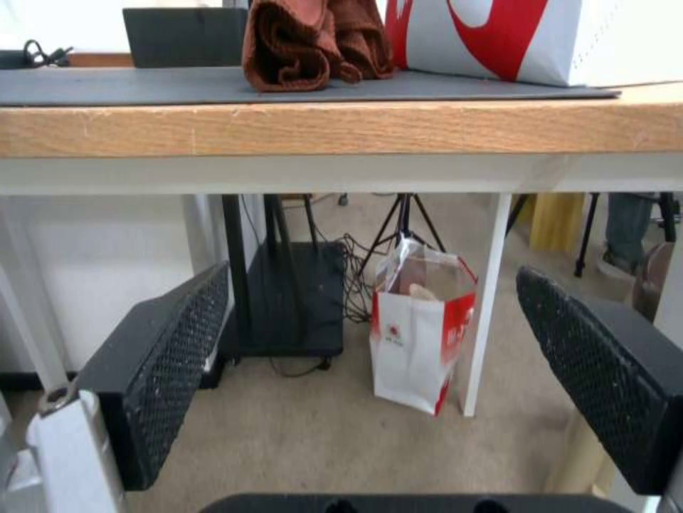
The range from the camera to the white table leg at (484, 299) is 944mm.
Between the spot at pixel (292, 368) and the small paper bag at (420, 335), the one closer to the camera is the small paper bag at (420, 335).
The vector from the spot at pixel (450, 413) to the white table leg at (484, 299) has a length of 310mm.
The distance between the lens and the spot at pixel (339, 439) is 1015mm.
